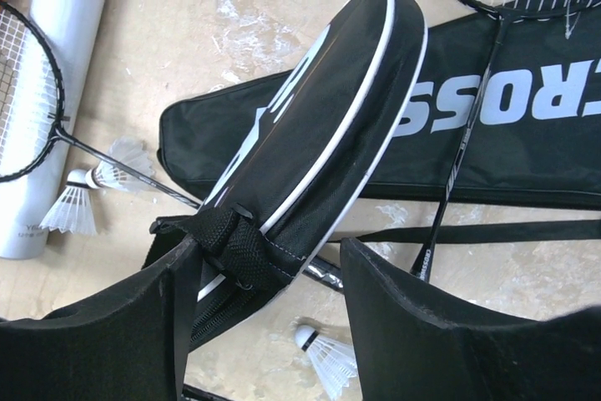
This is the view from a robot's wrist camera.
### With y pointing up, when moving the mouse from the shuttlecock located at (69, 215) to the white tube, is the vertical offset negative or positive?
positive

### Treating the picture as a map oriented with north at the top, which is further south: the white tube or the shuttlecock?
the shuttlecock

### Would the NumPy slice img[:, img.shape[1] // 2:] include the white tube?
no

